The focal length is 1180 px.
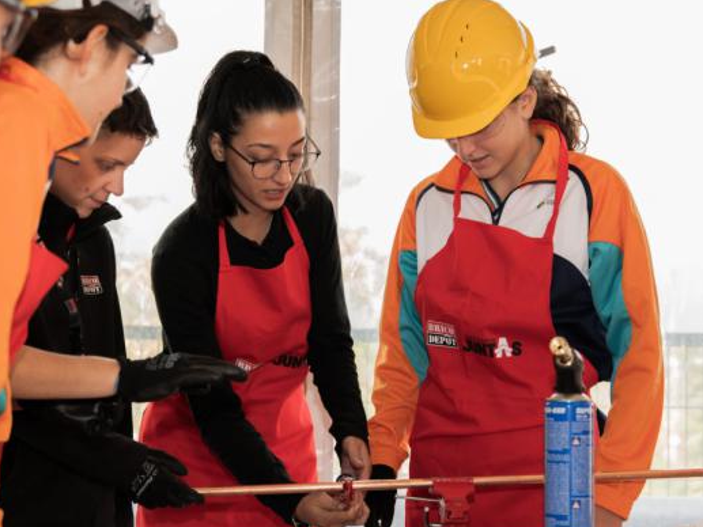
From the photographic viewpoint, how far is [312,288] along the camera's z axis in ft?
8.28

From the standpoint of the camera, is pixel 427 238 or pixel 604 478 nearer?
pixel 604 478

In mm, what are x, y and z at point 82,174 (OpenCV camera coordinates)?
(-480, -159, 2099)

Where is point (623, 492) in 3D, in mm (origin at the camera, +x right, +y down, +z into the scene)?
(478, 403, 2069)

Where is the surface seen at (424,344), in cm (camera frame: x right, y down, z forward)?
(15, 16, 234)

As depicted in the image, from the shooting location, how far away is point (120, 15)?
1.58 metres

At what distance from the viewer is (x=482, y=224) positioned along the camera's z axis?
226 cm

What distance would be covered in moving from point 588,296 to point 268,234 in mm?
718

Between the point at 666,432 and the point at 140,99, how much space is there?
1.89 metres

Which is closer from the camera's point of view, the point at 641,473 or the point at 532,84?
the point at 641,473

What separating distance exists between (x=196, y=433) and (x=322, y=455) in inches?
30.3

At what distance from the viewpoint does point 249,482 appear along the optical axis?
227cm

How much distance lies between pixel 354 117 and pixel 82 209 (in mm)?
1209

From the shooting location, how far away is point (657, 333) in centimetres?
213

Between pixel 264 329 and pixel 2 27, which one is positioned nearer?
pixel 2 27

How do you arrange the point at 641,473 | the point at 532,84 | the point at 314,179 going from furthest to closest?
the point at 314,179 > the point at 532,84 > the point at 641,473

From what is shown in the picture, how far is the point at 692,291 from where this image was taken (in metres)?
3.24

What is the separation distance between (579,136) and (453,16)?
0.41 meters

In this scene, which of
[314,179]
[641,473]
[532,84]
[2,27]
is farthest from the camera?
[314,179]

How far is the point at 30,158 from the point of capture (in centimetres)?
126

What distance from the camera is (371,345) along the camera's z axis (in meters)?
3.33

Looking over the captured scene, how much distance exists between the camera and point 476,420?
2.22m

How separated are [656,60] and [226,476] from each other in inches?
64.7
